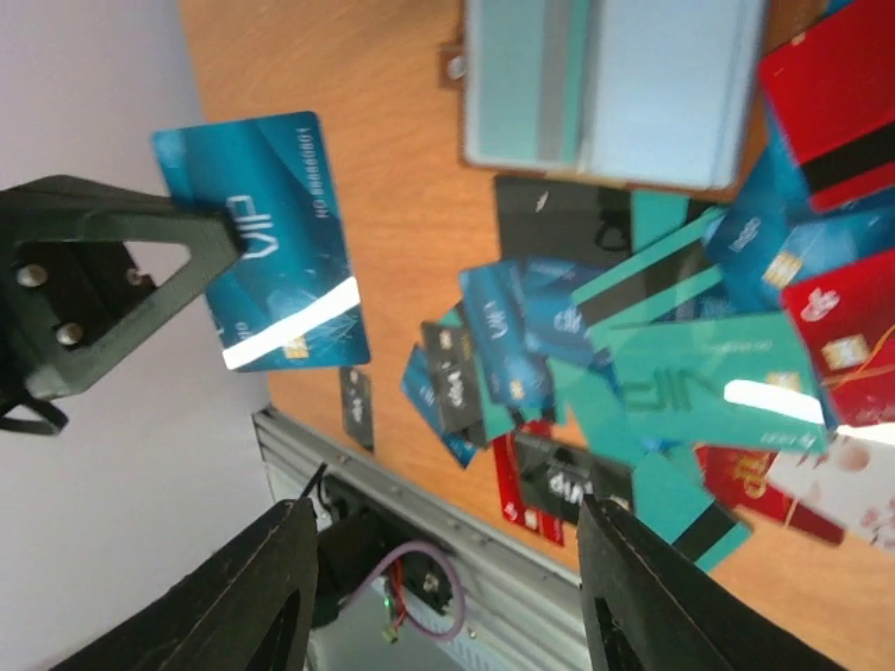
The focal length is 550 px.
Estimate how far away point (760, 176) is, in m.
0.188
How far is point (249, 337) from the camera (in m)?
0.191
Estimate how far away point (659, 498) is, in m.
0.267
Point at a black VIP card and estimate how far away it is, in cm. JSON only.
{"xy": [449, 348], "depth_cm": 36.7}
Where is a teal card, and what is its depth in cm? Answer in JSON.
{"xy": [729, 380], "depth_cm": 21.7}
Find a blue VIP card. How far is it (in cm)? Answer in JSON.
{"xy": [284, 306], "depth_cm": 18.4}
